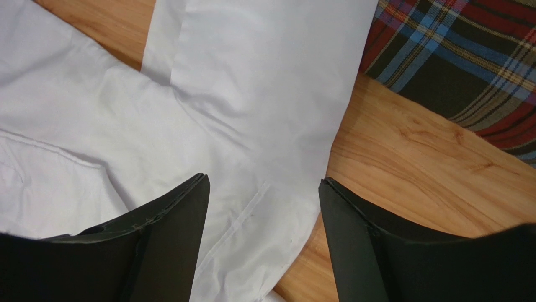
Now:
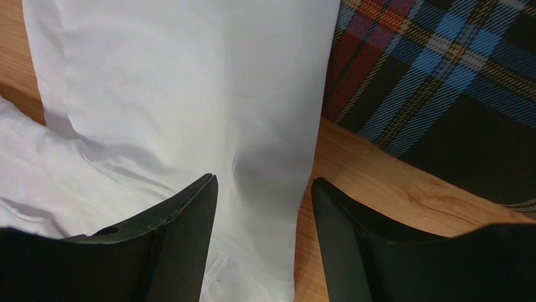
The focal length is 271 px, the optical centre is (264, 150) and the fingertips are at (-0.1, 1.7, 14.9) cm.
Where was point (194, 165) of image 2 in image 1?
[258, 111]
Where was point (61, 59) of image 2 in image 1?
[178, 29]
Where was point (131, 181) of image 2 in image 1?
[207, 121]
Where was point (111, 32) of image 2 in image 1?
[224, 14]
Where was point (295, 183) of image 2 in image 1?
[329, 131]
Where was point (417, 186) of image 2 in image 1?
[405, 124]
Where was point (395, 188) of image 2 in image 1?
[392, 126]
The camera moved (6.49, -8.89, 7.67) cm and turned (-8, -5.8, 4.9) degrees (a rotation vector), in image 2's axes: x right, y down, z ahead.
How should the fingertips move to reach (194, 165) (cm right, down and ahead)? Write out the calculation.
Same point in image 1: (258, 111)
Lens distortion: small
Without the rotation = (258, 111) rotated by (8, 5.8, -4.9) degrees = (281, 71)
Parallax in y = 71 - 165 = -94 px
Pixels from centre = 71 - 150 = -79 px
Depth = (focal length * move down - pixels from centre * move ahead) / parallax = (271 * (-8.89) - (-79) * 7.67) / (-94) = (-2409.19 - (-605.93)) / (-94) = -1803.26 / (-94) = 19.2 cm
Right of the camera = (x - centre x) * depth / focal length = (194 - 264) * 19.2 / 271 = -5.0 cm
Down from the camera = (y - centre y) * depth / focal length = (165 - 150) * 19.2 / 271 = 1.1 cm
From the fingertips = (right, down, depth) - fingertips = (-5.0, 1.1, 19.2) - (-0.1, 1.7, 14.9) = (-4.9, -0.6, 4.3) cm
Would closing now pinch that exact spot? no
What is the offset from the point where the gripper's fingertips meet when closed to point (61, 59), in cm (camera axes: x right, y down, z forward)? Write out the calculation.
Same point in image 1: (178, 29)
Lens distortion: small
Without the rotation = (178, 29) rotated by (8, 5.8, -4.9) degrees = (190, -8)
Parallax in x = 190 - 61 = 129 px
Pixels from centre = 190 - 264 = -74 px
Depth = (focal length * move right - pixels from centre * move ahead) / parallax = (271 * 6.49 - (-74) * 7.67) / 129 = (1758.79 - (-567.58)) / 129 = 2326.37 / 129 = 18.0 cm
Right of the camera = (x - centre x) * depth / focal length = (61 - 264) * 18.0 / 271 = -13.5 cm
Down from the camera = (y - centre y) * depth / focal length = (59 - 150) * 18.0 / 271 = -6.0 cm
From the fingertips = (right, down, depth) - fingertips = (-13.5, -6.0, 18.0) - (-0.1, 1.7, 14.9) = (-13.4, -7.7, 3.1) cm
Would closing now pinch that exact spot? no
